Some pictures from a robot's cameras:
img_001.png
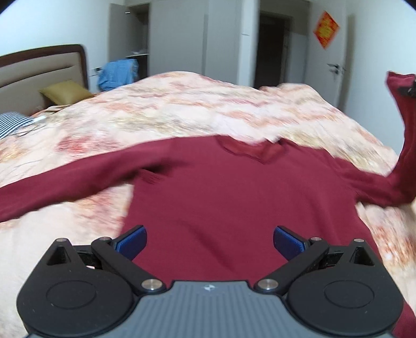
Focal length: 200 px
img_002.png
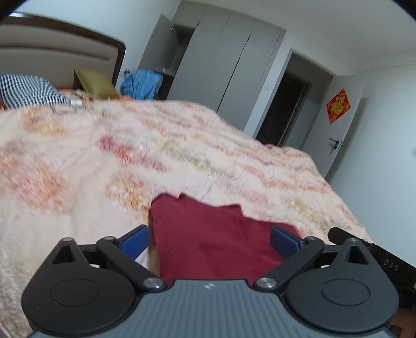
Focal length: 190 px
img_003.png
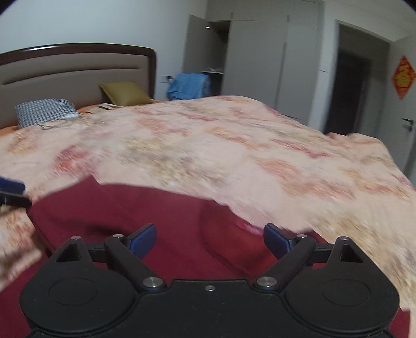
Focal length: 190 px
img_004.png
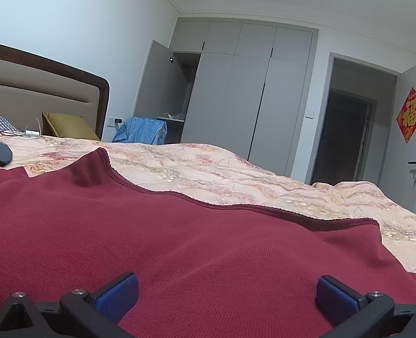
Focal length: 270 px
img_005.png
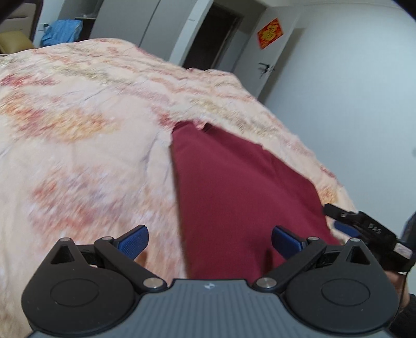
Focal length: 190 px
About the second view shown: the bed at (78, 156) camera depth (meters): 0.40
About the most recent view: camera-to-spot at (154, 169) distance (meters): 0.26
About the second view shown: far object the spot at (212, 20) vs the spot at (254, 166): spot at (212, 20)
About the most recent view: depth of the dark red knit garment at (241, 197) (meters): 0.20
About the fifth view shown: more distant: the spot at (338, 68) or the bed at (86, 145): spot at (338, 68)
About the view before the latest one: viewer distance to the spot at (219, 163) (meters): 1.56
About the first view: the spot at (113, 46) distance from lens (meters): 2.27
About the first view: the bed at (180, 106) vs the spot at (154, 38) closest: bed at (180, 106)
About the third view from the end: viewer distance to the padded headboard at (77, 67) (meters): 1.12
